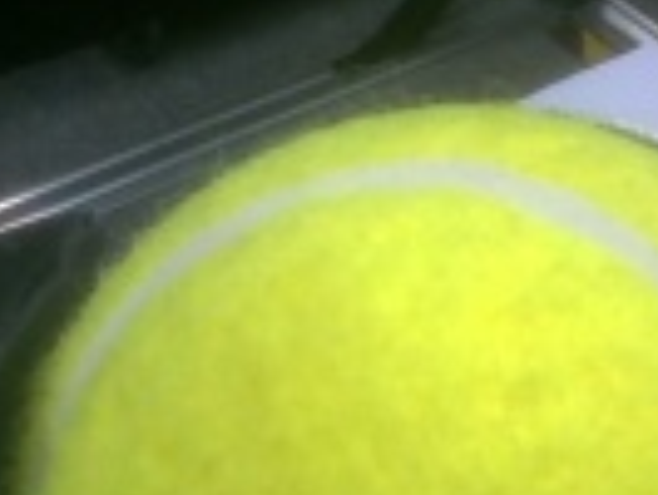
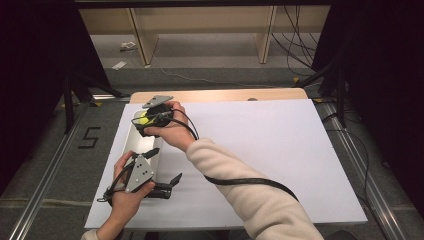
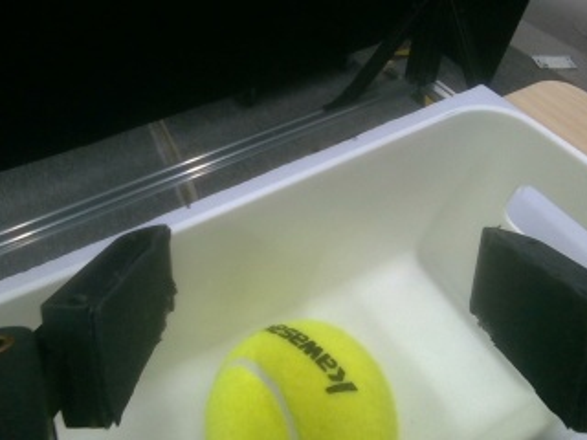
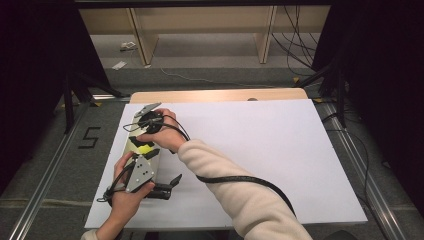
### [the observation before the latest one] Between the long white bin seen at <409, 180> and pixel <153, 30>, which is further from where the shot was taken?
Of pixel <153, 30> and the long white bin seen at <409, 180>, the more remote from the camera is pixel <153, 30>.

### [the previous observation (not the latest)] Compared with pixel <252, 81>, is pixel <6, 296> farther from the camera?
Nope

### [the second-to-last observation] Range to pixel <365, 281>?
The estimated depth of pixel <365, 281> from the camera is 0.21 meters.

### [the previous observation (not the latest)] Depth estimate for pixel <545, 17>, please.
From the lens, pixel <545, 17> is about 1.71 meters away.

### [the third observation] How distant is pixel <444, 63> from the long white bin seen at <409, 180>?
The long white bin seen at <409, 180> and pixel <444, 63> are 1.36 meters apart.

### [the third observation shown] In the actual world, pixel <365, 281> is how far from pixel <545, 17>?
The vector from pixel <365, 281> to pixel <545, 17> has a length of 2.03 meters.

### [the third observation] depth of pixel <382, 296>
Judging by eye, pixel <382, 296> is 0.21 meters from the camera.

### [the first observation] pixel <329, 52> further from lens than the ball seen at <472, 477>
Yep

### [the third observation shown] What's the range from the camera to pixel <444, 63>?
Judging by eye, pixel <444, 63> is 1.34 meters from the camera.

